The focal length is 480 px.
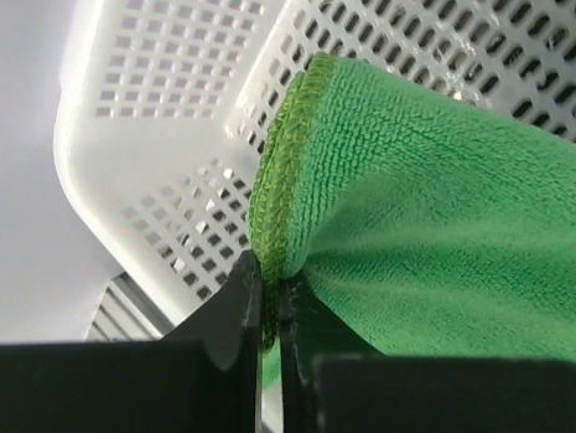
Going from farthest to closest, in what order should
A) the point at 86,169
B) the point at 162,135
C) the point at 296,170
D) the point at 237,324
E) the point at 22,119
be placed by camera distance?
1. the point at 162,135
2. the point at 86,169
3. the point at 22,119
4. the point at 296,170
5. the point at 237,324

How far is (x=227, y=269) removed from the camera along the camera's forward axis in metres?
0.272

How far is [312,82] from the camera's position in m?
0.142

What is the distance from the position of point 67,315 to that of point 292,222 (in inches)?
15.03

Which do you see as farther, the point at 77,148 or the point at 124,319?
the point at 124,319

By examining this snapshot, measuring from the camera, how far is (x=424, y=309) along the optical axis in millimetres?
164

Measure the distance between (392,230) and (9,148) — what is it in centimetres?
20.5

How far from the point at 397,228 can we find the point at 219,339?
0.088 metres

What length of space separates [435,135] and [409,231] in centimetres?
3.2

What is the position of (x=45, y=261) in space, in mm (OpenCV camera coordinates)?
(-177, 32, 348)

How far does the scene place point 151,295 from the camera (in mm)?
253

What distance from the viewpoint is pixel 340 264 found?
5.97 inches

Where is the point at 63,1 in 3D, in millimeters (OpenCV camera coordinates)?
(-101, -96, 212)

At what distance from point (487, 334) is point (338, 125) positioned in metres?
0.088

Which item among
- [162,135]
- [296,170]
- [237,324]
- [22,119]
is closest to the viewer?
[237,324]

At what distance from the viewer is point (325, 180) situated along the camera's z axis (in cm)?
13.7

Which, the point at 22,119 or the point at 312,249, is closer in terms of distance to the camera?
the point at 312,249

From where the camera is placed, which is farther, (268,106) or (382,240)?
(268,106)

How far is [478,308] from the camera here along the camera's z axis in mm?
165

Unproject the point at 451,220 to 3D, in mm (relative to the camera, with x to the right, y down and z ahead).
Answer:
(53, 1, 156)

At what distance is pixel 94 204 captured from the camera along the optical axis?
26.3 centimetres

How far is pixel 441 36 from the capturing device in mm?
237

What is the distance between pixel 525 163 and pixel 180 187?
19.9 centimetres
